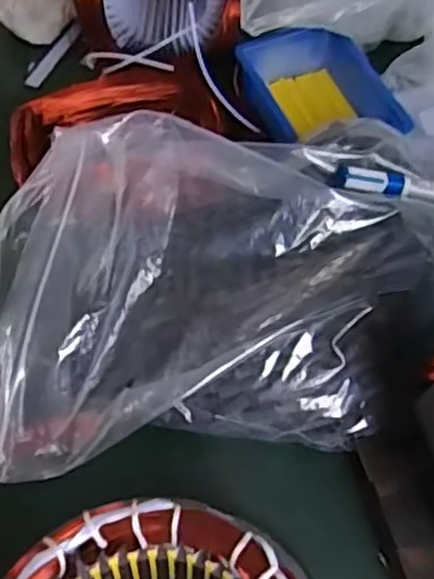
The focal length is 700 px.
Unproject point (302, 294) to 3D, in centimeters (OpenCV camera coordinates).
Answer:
(5.4, 0.4, 44.8)

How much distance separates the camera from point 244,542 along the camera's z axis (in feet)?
0.943

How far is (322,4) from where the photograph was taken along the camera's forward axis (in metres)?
0.534

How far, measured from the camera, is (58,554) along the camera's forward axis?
0.928ft

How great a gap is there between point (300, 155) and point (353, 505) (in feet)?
0.807

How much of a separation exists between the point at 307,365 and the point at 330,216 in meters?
0.096

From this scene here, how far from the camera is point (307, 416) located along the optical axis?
1.475 ft

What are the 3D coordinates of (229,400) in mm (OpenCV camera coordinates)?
(8, 73, 452)

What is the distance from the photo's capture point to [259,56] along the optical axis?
641 mm

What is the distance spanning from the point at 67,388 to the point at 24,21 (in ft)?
1.400

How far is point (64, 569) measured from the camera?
28.6 cm

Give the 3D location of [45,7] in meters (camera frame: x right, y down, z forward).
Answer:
(-0.164, -0.266, 0.688)

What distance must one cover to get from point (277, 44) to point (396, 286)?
29.5 cm

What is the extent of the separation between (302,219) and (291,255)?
23 millimetres

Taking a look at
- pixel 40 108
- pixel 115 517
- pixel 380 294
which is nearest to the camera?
pixel 115 517

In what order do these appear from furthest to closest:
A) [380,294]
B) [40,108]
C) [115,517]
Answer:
1. [40,108]
2. [380,294]
3. [115,517]

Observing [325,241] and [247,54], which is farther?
[247,54]

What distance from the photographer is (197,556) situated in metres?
0.308

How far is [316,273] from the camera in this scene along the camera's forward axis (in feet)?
1.484

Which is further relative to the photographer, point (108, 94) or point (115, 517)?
point (108, 94)

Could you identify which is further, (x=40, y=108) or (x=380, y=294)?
(x=40, y=108)

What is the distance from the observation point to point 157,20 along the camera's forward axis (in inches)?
25.62
